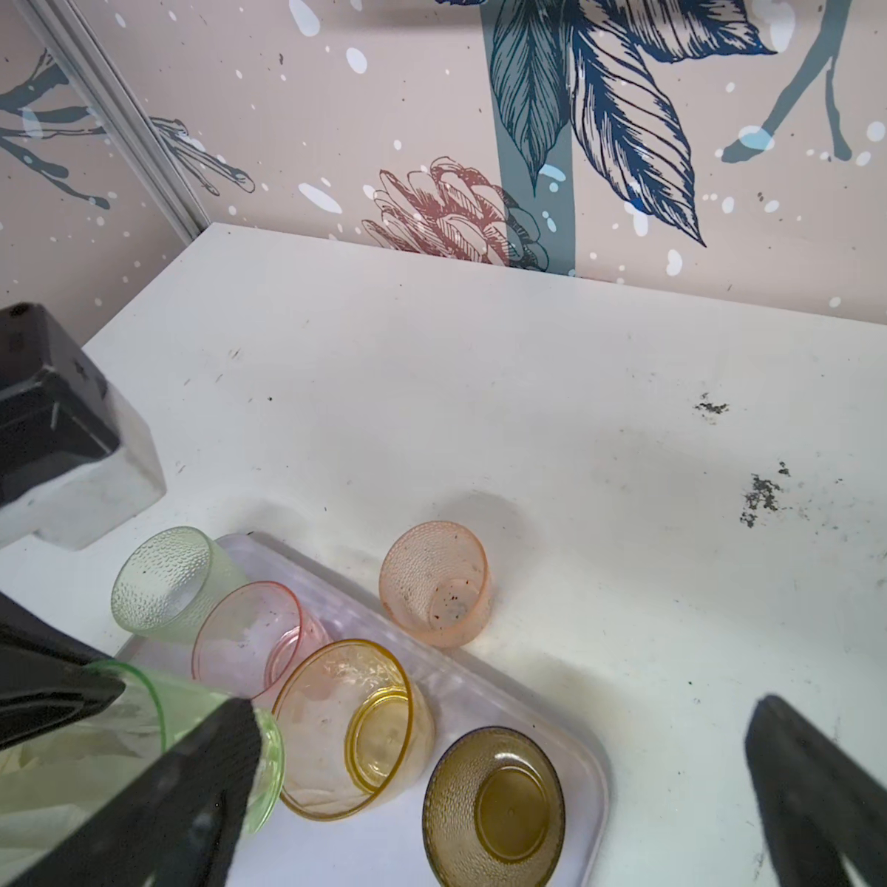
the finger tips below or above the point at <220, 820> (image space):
above
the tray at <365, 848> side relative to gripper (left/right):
left
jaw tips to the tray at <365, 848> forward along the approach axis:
0.112 meters
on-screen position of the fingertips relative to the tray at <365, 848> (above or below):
above
